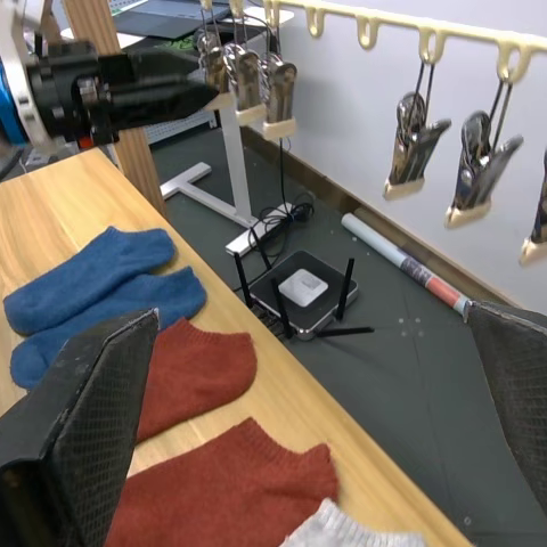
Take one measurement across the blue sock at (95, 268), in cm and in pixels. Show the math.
Physical size ≈ 17.7 cm
Edge pixels: (8, 319), (163, 230)
Size in the image = √((163 - 8)² + (319 - 230)²) = 179 px
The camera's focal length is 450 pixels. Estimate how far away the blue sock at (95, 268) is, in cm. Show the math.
Depth = focal length × physical size / size in the image = 450 × 17.7 / 179 = 44.5 cm
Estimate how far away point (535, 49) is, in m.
0.190
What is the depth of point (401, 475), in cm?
30.9
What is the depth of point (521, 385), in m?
0.083
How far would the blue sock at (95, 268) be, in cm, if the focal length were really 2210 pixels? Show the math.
Depth = focal length × physical size / size in the image = 2210 × 17.7 / 179 = 218.5 cm
